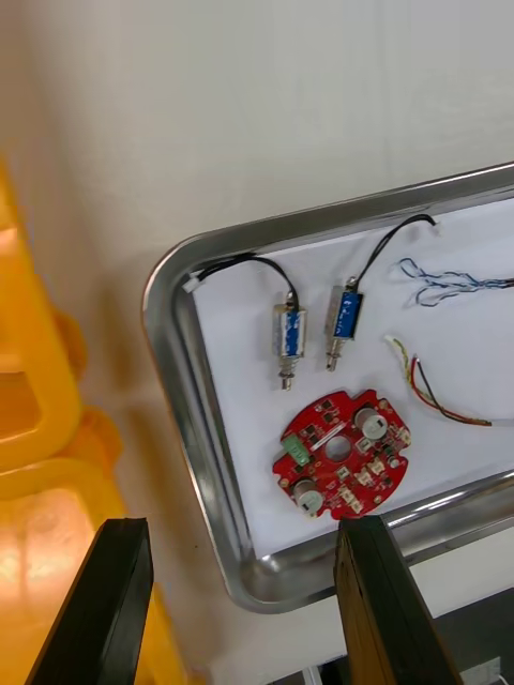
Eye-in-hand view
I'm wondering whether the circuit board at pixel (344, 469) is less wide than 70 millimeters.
No.
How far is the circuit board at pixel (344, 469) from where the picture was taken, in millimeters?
281 millimeters.
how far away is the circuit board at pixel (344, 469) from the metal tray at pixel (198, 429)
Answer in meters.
0.111 meters.
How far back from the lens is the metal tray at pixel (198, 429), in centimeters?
23.2 centimeters.
